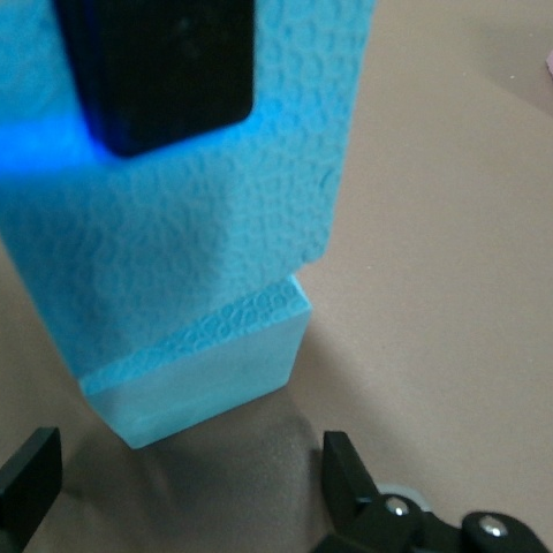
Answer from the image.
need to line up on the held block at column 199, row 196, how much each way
Right: 0.6 centimetres, then up: 8.3 centimetres.
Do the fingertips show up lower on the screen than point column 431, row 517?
No.
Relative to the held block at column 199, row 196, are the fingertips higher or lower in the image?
Lower.
